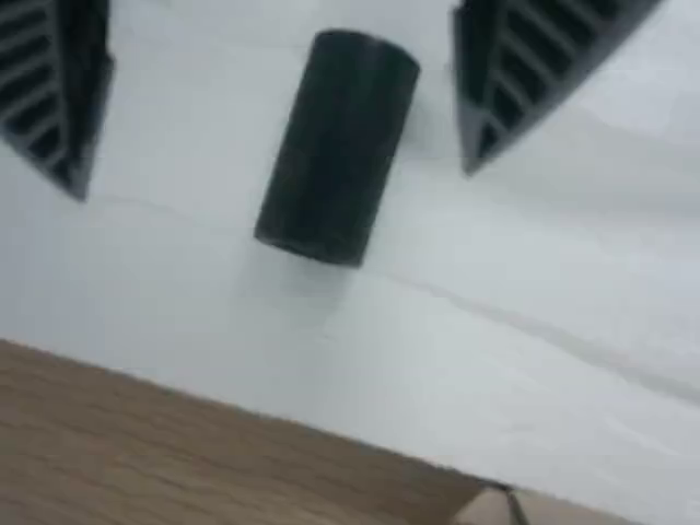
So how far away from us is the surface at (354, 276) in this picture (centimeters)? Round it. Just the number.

18

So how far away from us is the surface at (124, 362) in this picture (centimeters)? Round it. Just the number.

18

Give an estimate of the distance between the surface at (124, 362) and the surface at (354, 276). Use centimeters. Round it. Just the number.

9

